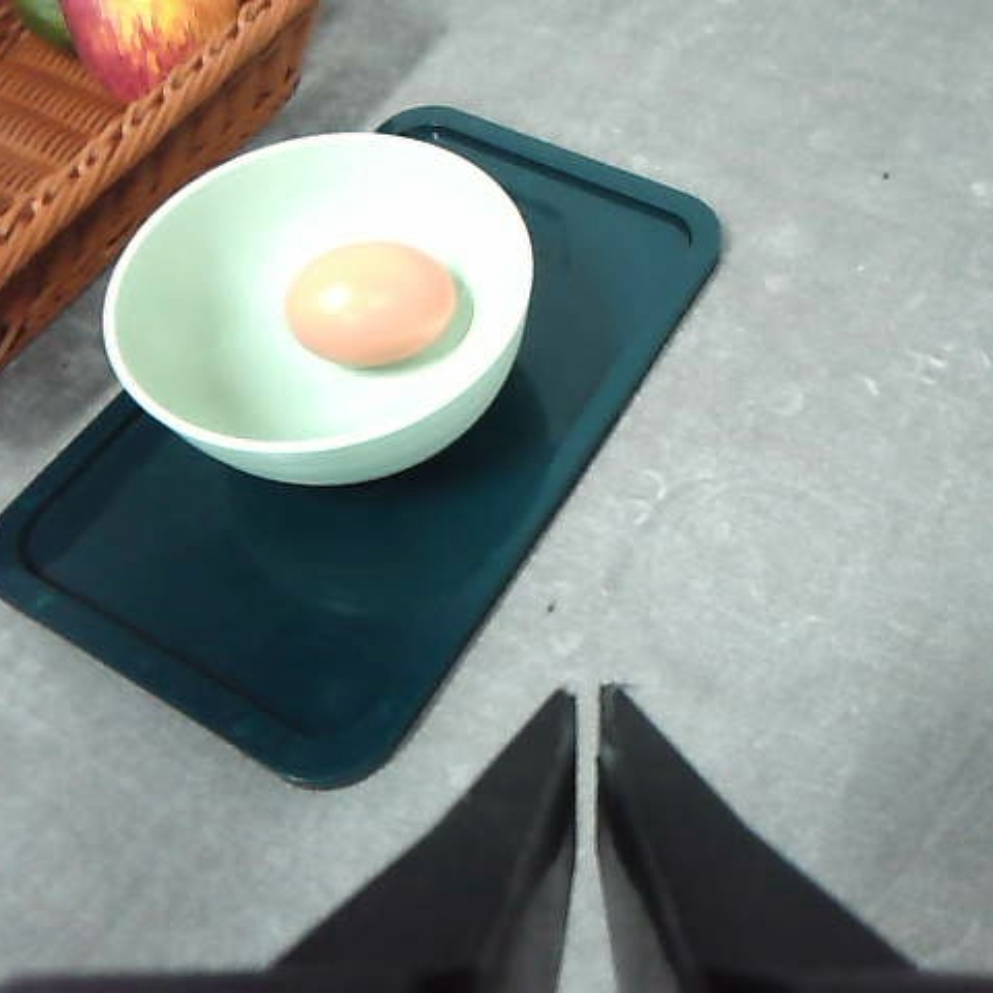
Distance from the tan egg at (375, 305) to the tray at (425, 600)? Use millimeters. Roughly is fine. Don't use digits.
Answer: One hundred one millimetres
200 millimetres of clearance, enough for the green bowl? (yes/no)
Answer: Yes
